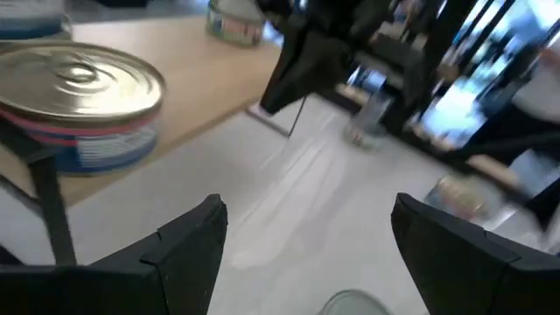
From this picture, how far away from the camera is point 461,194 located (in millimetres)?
508

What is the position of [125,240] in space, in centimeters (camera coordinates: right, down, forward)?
(-16.7, 8.5, 29.9)

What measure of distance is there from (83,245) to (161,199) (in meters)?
0.093

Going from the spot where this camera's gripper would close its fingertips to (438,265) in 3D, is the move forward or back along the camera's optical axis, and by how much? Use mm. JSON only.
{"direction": "back", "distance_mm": 32}

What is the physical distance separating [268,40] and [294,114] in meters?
0.201

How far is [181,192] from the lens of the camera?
0.371m

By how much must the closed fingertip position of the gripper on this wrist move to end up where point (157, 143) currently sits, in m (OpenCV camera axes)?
(-0.101, -0.031, 0.094)

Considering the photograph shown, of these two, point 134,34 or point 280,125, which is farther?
point 280,125

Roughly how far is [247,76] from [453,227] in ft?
0.992

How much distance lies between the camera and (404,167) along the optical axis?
2.013 ft

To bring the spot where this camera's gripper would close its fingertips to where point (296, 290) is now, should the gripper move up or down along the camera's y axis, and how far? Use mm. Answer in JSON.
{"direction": "down", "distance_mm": 127}

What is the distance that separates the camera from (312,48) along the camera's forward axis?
0.231 meters

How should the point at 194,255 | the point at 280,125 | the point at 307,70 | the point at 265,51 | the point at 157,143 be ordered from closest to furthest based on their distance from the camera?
the point at 194,255 → the point at 157,143 → the point at 307,70 → the point at 265,51 → the point at 280,125

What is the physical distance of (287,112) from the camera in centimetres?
63.3

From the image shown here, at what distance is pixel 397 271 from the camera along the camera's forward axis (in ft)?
1.262

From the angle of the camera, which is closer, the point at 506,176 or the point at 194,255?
the point at 194,255

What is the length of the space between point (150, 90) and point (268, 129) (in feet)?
1.227

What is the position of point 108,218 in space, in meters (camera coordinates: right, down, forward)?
(-0.193, 0.065, 0.312)

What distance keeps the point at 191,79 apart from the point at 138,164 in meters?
0.134

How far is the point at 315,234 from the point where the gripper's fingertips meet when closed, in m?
0.295

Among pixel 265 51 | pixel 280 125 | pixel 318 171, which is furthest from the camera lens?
pixel 280 125

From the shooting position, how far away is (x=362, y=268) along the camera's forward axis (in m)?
0.371

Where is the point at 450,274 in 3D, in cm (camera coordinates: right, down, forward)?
(4.4, 3.0, 7.3)

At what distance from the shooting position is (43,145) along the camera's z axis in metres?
0.132

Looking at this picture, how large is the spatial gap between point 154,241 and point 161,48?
0.314m

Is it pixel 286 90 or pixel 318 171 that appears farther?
pixel 318 171

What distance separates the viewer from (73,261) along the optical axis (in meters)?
0.172
